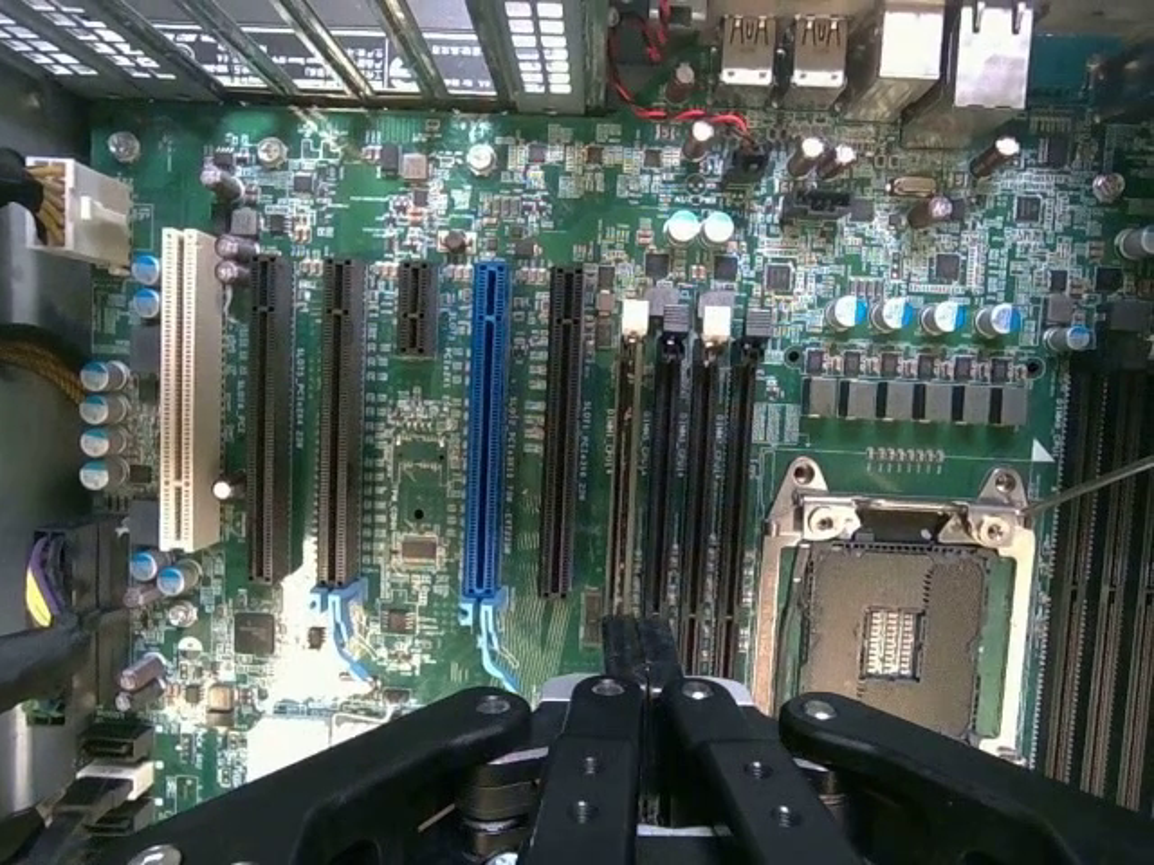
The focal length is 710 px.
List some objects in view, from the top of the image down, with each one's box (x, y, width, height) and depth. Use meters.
green computer motherboard: [94, 105, 1037, 710], 0.193 m
white power connector: [25, 157, 107, 112], 0.178 m

